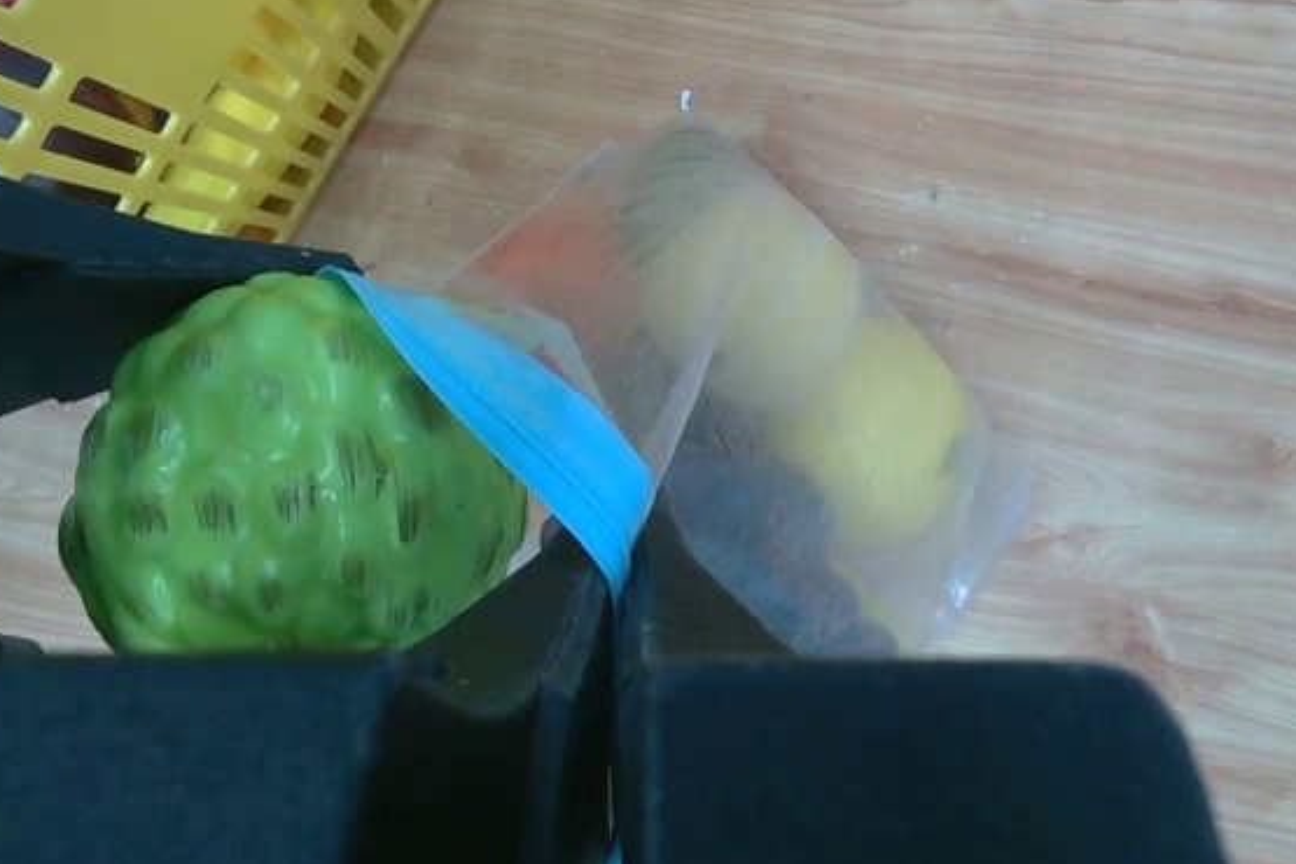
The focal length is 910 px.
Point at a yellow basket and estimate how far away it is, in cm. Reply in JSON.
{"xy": [216, 5], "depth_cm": 27.1}
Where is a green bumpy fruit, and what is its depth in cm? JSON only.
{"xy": [283, 496], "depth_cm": 13.4}
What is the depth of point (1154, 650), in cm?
35.4
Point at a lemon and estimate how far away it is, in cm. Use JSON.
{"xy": [874, 437], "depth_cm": 36.0}
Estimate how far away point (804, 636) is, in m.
0.347
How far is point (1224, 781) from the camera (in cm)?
34.9
